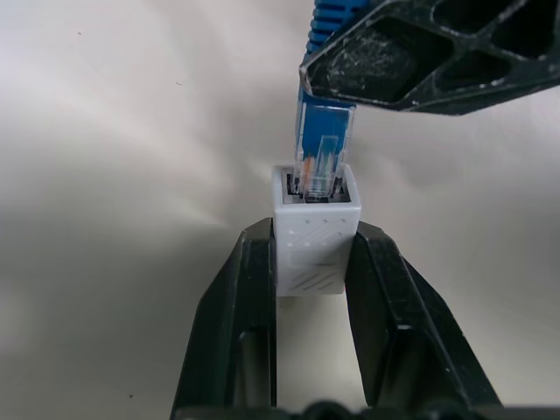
[request] Is the spot at pixel (144, 182) nearer than 20 cm to the camera or not?
[reply] yes
[request] Is the spot at pixel (129, 152) nearer than 6 cm to the camera or not?
[reply] no
[request] Is the white coupler at (315, 235) nearer than 14 cm to the camera or not?
[reply] yes
[request] Is the spot at pixel (400, 343) nearer than 2.8 cm to the camera or not?
[reply] no
[request] Is the spot at pixel (260, 268) nearer than 3.3 cm to the camera or not?
[reply] no
[request] Is the spot at pixel (413, 271) nearer than 10 cm to the camera or not?
[reply] yes
[request] In this picture, how far from the camera is the spot at pixel (416, 78) in centimetres? Tell me briefly.
[reply] It's about 6.3 cm away.
